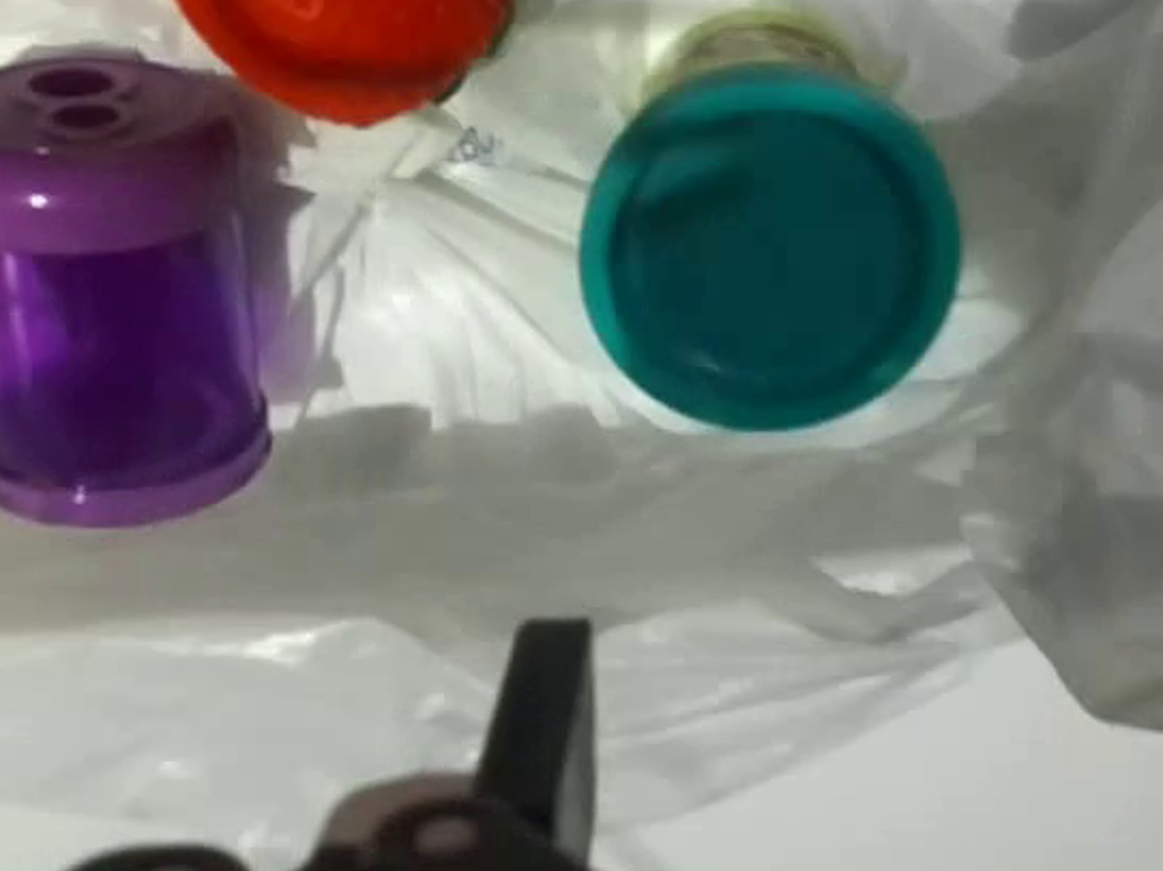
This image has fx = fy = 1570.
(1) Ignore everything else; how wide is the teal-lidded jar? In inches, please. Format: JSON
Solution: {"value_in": 2.0}
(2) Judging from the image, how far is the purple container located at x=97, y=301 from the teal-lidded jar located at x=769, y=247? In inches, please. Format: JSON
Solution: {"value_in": 3.8}
